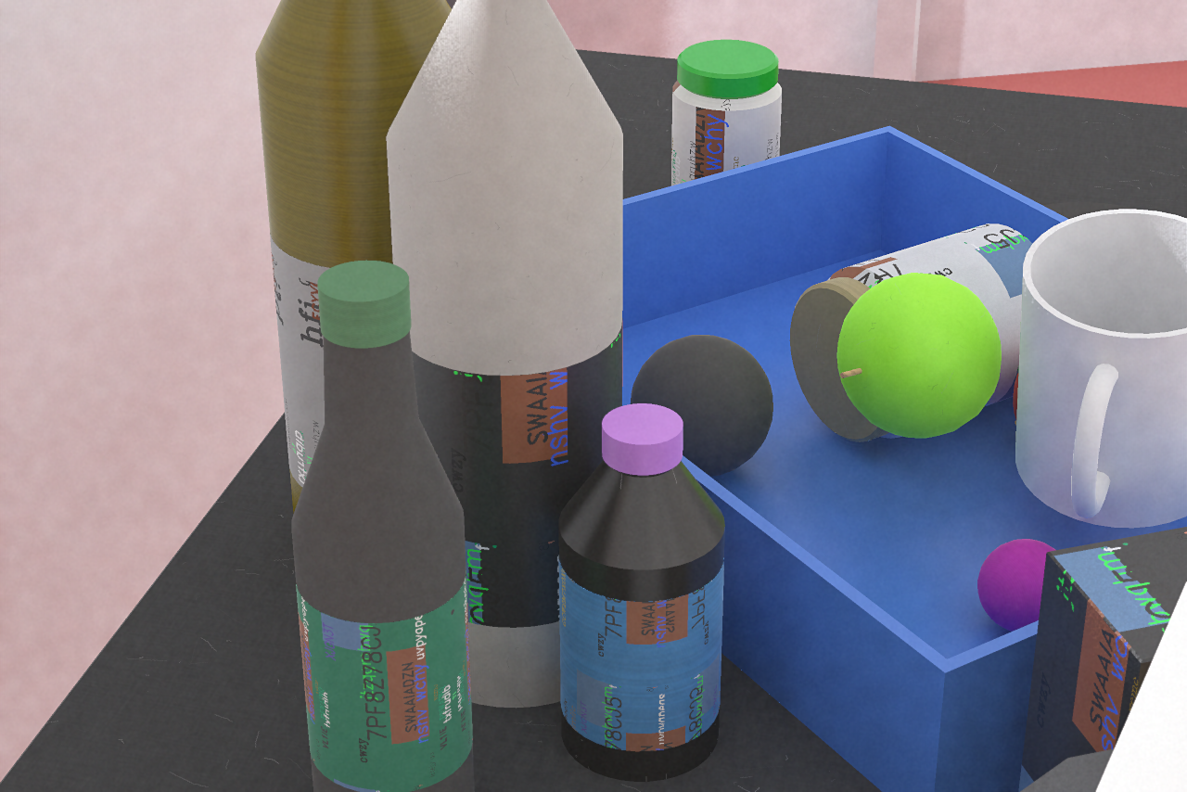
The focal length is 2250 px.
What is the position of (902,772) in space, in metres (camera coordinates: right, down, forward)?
(0.117, 0.142, 0.851)

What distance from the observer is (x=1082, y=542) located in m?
1.012

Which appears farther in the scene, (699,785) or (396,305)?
(699,785)

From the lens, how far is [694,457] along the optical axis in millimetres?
1029

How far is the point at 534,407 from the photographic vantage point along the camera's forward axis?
844 millimetres

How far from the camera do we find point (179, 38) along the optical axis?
1.442 meters

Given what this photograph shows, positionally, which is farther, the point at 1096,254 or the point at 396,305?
the point at 1096,254

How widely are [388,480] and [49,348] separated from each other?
2.054 feet

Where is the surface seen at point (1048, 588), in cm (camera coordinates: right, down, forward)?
(16.0, 6.8, 79.0)

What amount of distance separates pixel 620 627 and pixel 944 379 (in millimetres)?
209

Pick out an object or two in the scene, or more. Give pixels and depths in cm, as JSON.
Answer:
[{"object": "jar", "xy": [724, 108], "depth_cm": 125.6}, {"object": "bottle", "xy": [641, 606], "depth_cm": 83.1}]

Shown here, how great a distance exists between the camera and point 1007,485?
3.455 ft

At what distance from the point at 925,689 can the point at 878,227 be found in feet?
1.591

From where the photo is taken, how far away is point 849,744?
87.8 centimetres

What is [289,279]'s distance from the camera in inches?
36.64

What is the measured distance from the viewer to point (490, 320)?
0.825m

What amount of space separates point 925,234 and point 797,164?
0.274 ft

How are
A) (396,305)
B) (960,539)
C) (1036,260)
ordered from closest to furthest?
(396,305) < (1036,260) < (960,539)
